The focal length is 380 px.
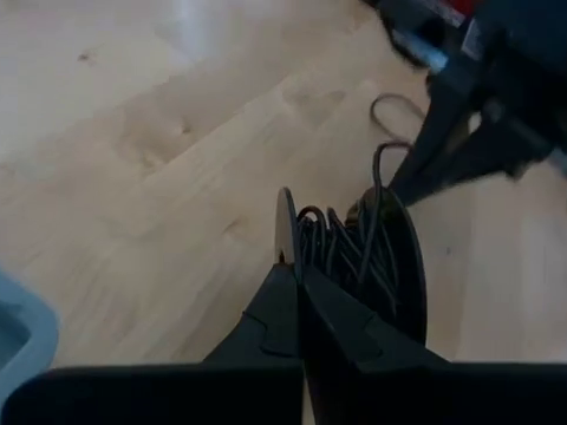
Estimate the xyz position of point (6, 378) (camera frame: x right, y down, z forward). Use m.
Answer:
(-0.068, 0.041, 0.089)

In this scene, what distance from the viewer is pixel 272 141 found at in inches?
9.32

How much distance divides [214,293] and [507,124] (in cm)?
17.3

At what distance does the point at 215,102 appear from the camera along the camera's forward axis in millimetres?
235

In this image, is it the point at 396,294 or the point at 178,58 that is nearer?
the point at 396,294

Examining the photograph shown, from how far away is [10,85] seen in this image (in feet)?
0.567

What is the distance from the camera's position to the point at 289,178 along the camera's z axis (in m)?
0.222

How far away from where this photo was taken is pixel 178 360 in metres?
0.134

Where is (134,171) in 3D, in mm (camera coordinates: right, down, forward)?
(-70, -19, 175)

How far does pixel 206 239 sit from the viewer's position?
6.73 inches

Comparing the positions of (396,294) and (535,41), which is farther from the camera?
(535,41)

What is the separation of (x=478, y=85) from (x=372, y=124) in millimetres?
102

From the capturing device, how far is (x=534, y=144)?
0.649ft

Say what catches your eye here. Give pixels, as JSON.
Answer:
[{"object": "cords", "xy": [359, 255]}]

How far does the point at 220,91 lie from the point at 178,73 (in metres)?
0.027

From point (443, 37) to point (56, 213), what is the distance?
226 mm

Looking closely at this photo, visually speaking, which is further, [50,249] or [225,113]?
[225,113]

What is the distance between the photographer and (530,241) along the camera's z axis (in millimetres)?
305
